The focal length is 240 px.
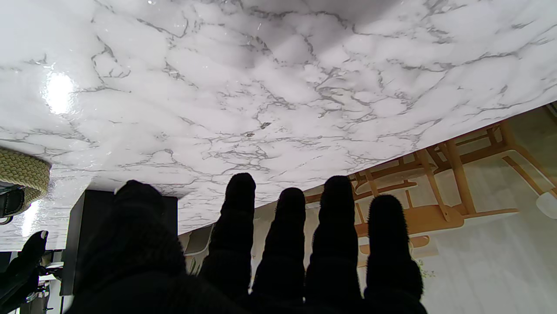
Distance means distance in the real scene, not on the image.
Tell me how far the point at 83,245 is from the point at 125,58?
0.303 meters

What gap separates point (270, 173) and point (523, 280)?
0.493 meters

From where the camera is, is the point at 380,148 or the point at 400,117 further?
the point at 380,148

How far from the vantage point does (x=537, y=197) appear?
1.473 feet

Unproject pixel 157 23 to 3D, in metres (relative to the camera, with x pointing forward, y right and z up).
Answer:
(0.140, -0.069, 0.085)

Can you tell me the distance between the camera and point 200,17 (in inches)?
5.57

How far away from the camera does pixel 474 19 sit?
171 mm

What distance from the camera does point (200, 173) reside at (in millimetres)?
365

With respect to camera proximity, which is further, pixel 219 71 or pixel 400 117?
pixel 400 117

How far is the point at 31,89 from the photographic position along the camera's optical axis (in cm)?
17.1

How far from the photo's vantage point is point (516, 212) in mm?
457

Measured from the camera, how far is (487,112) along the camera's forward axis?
31.0cm

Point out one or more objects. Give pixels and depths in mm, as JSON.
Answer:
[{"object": "box", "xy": [82, 235], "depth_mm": 335}]

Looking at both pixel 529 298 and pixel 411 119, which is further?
pixel 529 298

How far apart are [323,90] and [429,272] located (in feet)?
1.571

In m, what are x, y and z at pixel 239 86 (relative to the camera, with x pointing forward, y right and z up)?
(0.201, -0.029, 0.068)

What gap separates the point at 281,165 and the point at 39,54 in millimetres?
297

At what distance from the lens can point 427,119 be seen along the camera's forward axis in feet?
1.010
